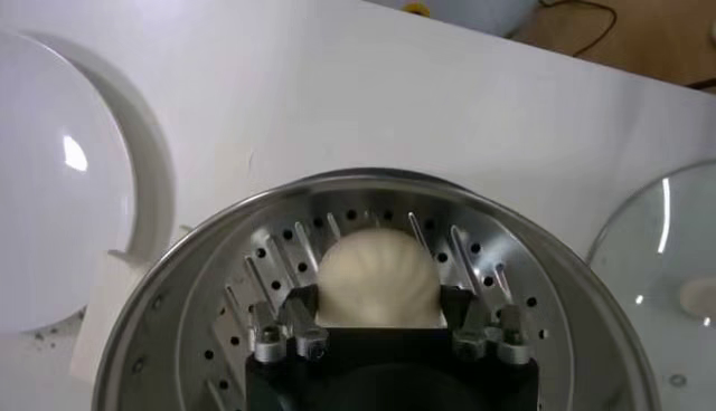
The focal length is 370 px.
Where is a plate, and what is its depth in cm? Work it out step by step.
Location: (65, 164)
Endpoints: (67, 61), (67, 316)
Apparent size = 316 - 61 = 255 px
Real size ≈ 27.4 cm
Distance from the camera = focal length · real size / apparent size = 370 · 27.4 / 255 = 39.8 cm
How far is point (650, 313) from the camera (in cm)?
39.7
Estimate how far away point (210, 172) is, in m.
0.391
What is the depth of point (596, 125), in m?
0.372
